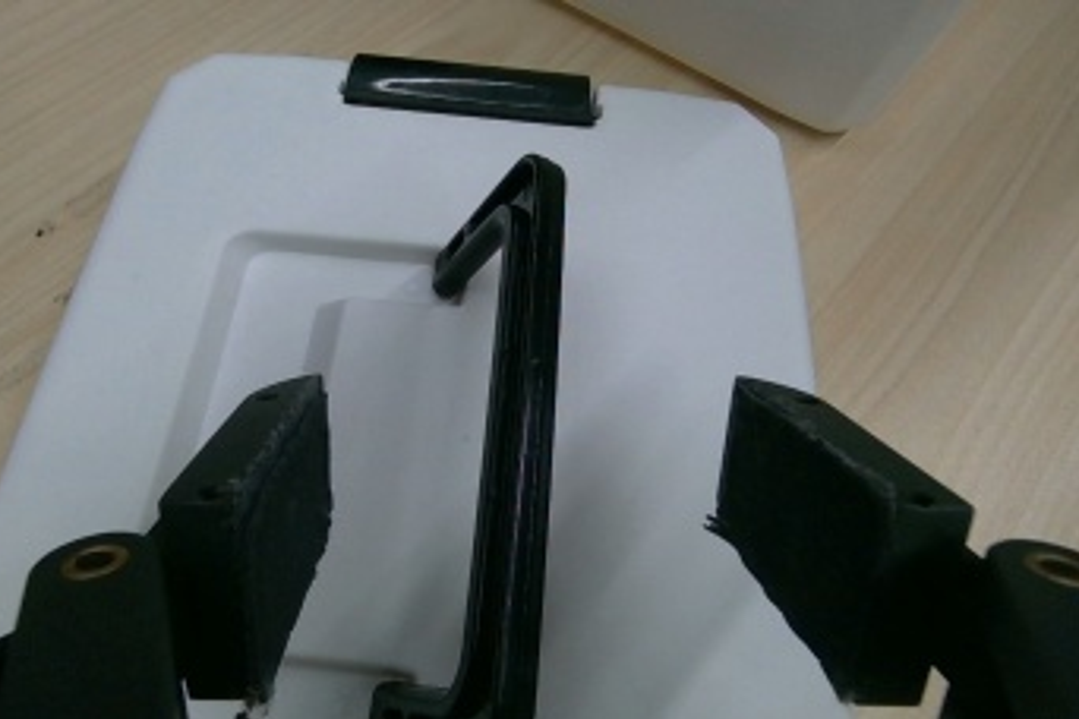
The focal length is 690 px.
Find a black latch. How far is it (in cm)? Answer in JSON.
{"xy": [471, 83], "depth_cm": 18.7}
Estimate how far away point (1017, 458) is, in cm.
17.8
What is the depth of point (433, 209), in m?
0.17
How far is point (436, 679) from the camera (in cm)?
13.0
